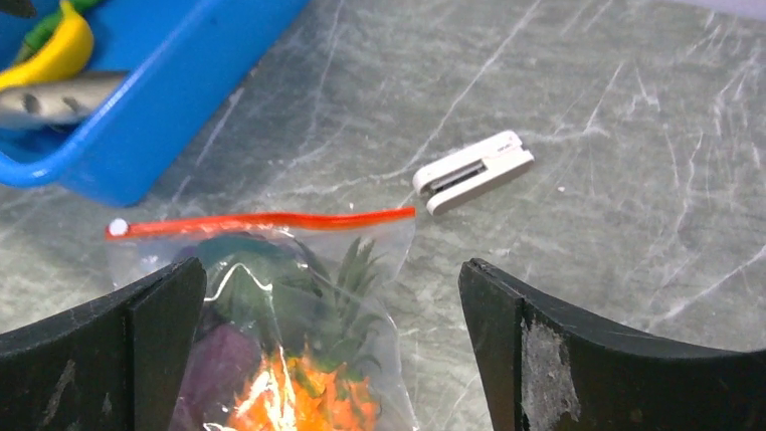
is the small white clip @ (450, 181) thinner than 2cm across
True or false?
false
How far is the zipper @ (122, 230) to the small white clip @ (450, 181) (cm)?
about 28.6cm
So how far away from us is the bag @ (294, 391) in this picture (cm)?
about 25.5cm
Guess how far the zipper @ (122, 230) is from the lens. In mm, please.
about 370mm
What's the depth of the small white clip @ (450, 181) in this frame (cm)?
about 38.3cm
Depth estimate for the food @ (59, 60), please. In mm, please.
about 459mm
